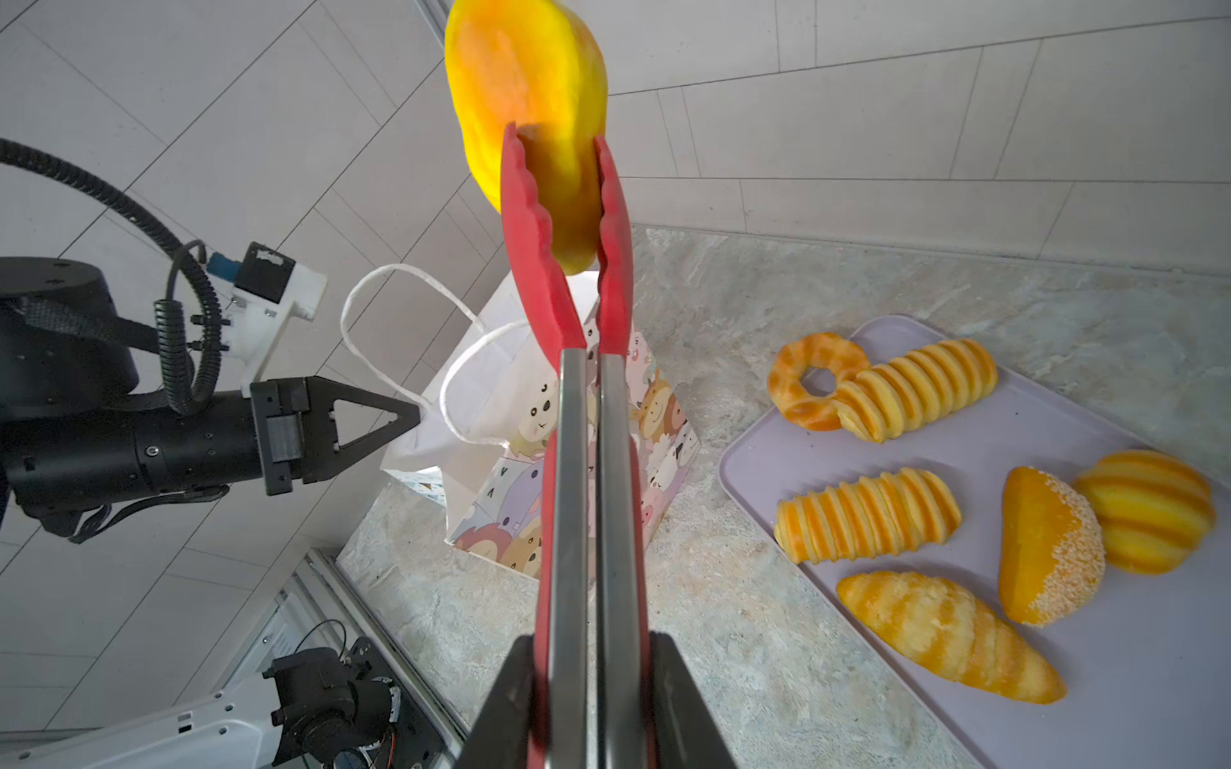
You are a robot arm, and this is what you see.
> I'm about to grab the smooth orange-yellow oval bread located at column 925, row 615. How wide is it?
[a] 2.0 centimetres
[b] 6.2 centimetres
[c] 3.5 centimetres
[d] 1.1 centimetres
[b] 6.2 centimetres
